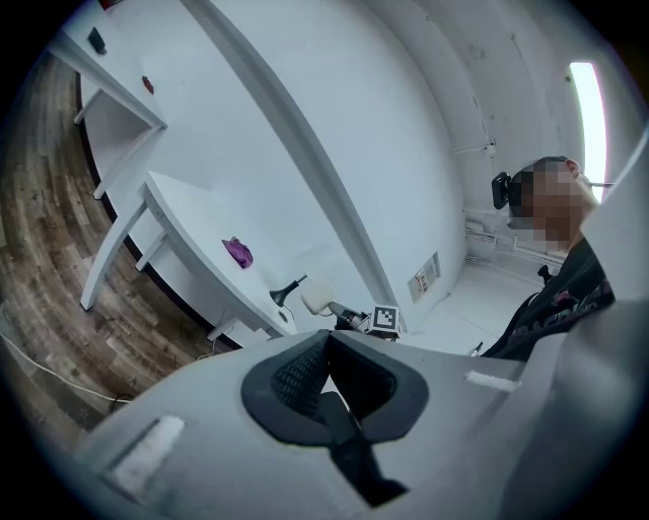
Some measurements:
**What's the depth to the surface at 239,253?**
Maybe 60.4 cm.

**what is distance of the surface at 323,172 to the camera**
I'd say 99.7 cm.

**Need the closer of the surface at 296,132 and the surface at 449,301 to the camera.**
The surface at 296,132, I think.

